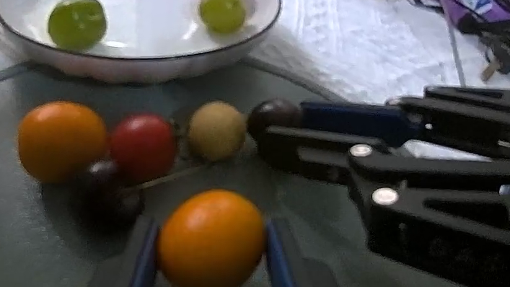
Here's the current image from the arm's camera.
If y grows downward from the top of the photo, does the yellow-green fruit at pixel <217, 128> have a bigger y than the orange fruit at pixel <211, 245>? No
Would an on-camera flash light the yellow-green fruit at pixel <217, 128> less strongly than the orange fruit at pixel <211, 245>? Yes
